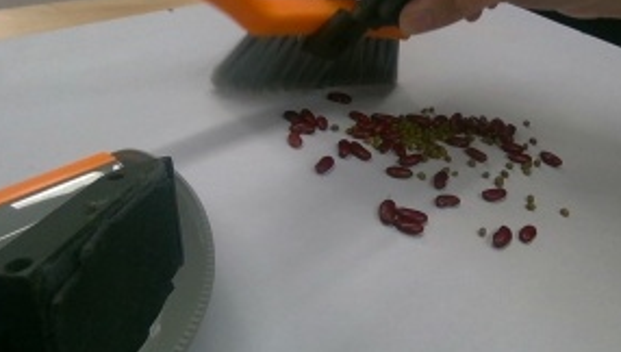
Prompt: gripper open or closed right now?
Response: Can't tell from this view

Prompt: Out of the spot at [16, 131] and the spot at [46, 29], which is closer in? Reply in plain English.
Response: It's the spot at [16, 131].

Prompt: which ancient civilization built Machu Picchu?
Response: The Inca built Machu Picchu in the 15th century.

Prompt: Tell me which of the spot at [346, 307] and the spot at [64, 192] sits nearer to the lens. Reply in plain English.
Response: The spot at [346, 307] is closer.

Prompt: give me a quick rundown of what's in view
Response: Dark red beans and smaller green ones are scattered on a white surface. A hand is near an orange brush with grey bristles just behind them. At lower left there's a black blocky part with an orange strip, in front of a grey round-edged piece.

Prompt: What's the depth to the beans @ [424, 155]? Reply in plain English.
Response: Estimated at 302 millimetres.

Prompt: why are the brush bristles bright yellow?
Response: They're grey, not yellow

